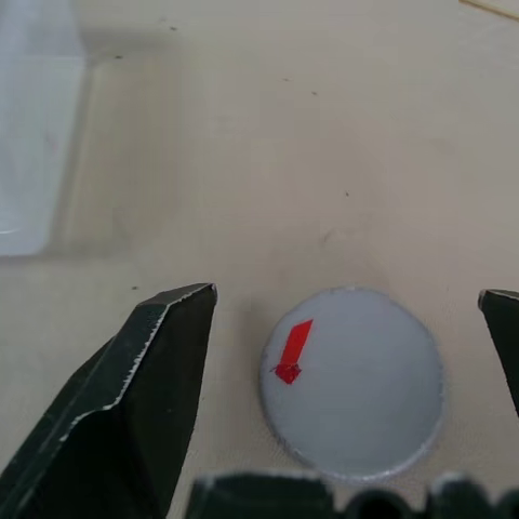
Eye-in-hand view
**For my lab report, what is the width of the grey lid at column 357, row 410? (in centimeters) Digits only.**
4.5

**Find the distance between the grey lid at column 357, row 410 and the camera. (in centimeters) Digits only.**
10.2

